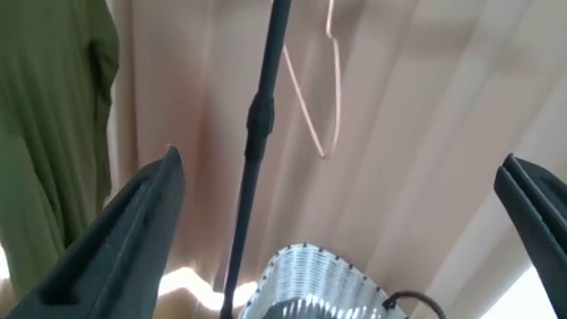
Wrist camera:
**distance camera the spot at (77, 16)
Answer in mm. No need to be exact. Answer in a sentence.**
The spot at (77, 16) sits about 575 mm away.

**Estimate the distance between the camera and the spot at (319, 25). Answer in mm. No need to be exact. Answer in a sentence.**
That's 769 mm.

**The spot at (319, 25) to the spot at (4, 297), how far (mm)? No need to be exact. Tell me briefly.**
Roughly 953 mm.

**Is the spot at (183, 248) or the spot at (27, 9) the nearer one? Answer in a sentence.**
The spot at (27, 9) sits closer.

